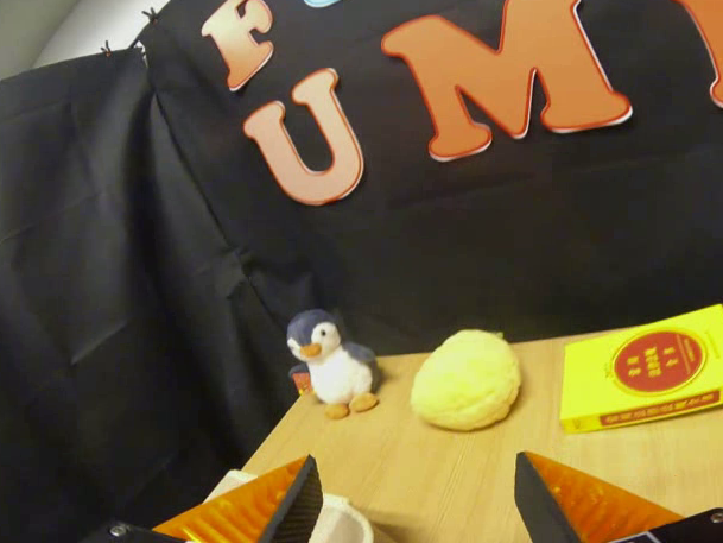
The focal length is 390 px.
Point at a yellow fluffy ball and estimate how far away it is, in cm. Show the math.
Location: (468, 378)
Edge pixels: (417, 372), (520, 390)
Size in the image = √((520 - 417)² + (390 - 372)²) = 105 px
Physical size ≈ 15.5 cm
Depth = focal length × physical size / size in the image = 390 × 15.5 / 105 = 57.6 cm
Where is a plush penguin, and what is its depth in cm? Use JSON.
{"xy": [331, 362], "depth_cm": 68.2}
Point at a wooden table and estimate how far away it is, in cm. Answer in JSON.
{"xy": [710, 477], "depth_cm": 31.2}
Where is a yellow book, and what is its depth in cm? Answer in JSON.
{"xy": [655, 368], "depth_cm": 45.4}
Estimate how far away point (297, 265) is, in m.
0.986
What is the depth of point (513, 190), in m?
0.641
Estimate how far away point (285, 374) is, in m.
1.131
